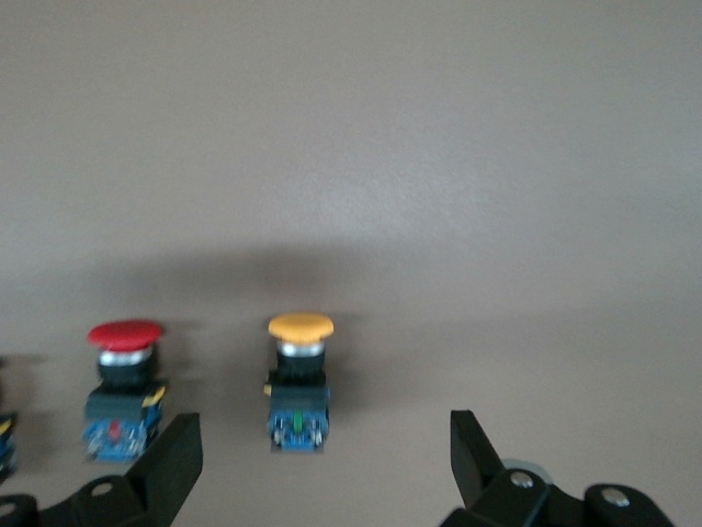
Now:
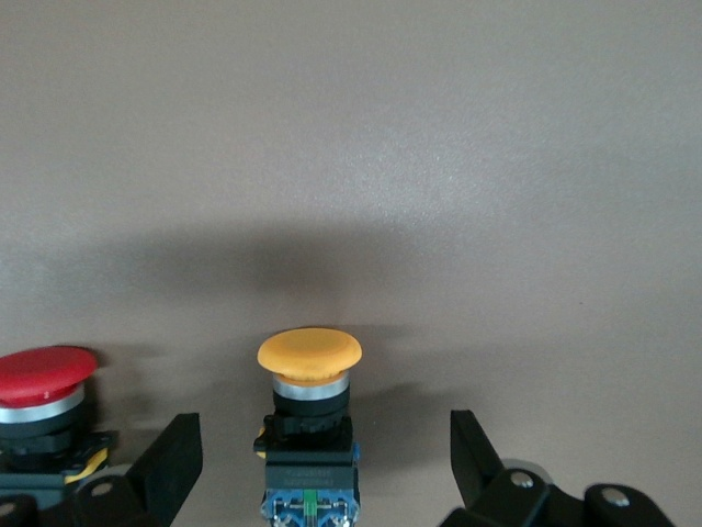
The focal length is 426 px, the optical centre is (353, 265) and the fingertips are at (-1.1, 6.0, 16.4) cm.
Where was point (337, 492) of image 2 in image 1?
[315, 413]
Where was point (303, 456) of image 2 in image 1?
[294, 389]
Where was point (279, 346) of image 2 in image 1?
[281, 323]
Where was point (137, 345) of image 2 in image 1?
[186, 322]
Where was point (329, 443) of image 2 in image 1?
[311, 382]
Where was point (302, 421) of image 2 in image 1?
[294, 369]
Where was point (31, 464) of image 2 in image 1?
[121, 391]
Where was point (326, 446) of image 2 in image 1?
[309, 383]
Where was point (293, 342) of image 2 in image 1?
[290, 320]
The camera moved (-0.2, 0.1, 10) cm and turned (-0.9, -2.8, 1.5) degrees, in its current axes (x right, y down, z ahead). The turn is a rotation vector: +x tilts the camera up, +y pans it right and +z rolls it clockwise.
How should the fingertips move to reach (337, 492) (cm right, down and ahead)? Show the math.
Same point in image 1: (315, 413)
Lens distortion: small
Without the rotation = (315, 413) rotated by (0.9, 2.8, -1.5) degrees = (340, 406)
Disparity in y = 406 − 492 = -86 px
Pixels from centre = 406 − 265 = 141 px
Depth = (focal length × move down − pixels from centre × move ahead) / disparity = (426 × 0.1 − 141 × 10) / (-86) = (42.6 − 1410) / (-86) = -1367.4 / (-86) = 15.9 cm
Right of the camera = (x − centre x) × depth / focal length = (337 − 353) × 15.9 / 426 = -0.6 cm
Down from the camera = (y − centre y) × depth / focal length = (492 − 265) × 15.9 / 426 = 8.5 cm
Offset = (right, down, depth) − fingertips = (-0.6, 8.5, 15.9) − (-1.1, 6.0, 16.4) = (0.5, 2.5, -0.5) cm
Would closing now pinch that exact spot? no
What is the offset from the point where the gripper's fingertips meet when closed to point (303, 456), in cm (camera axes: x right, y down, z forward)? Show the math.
Same point in image 1: (294, 389)
Lens distortion: small
Without the rotation = (294, 389) rotated by (0.9, 2.8, -1.5) degrees = (318, 382)
Disparity in y = 382 − 456 = -74 px
Pixels from centre = 382 − 265 = 117 px
Depth = (focal length × move down − pixels from centre × move ahead) / disparity = (426 × 0.1 − 117 × 10) / (-74) = (42.6 − 1170) / (-74) = -1127.4 / (-74) = 15.2 cm
Right of the camera = (x − centre x) × depth / focal length = (303 − 353) × 15.2 / 426 = -1.8 cm
Down from the camera = (y − centre y) × depth / focal length = (456 − 265) × 15.2 / 426 = 6.8 cm
Offset = (right, down, depth) − fingertips = (-1.8, 6.8, 15.2) − (-1.1, 6.0, 16.4) = (-0.7, 0.8, -1.2) cm
Would closing now pinch that exact spot? yes
